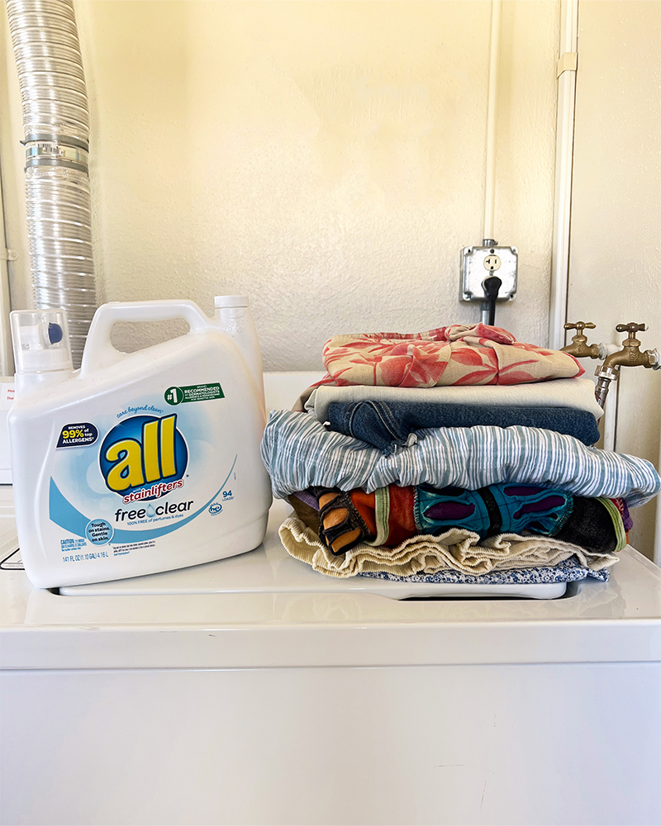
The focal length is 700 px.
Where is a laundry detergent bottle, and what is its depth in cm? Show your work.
Location: (133, 447)
Opposite edges: (118, 303), (145, 573)
Apparent size = sqrt((145 - 118)^2 + (573 - 303)^2) = 271 px
Actual size: about 28.7 cm
Depth = focal length * actual size / apparent size = 700 * 28.7 / 271 = 74.1 cm
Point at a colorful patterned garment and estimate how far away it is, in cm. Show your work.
Location: (463, 513)
Opposite edges: (297, 513), (629, 518)
Apparent size = sqrt((629 - 297)^2 + (518 - 513)^2) = 332 px
Actual size: about 33.4 cm
Depth = focal length * actual size / apparent size = 700 * 33.4 / 332 = 70.4 cm
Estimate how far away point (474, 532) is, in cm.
71.2
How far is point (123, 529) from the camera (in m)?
0.742
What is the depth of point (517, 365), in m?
0.781
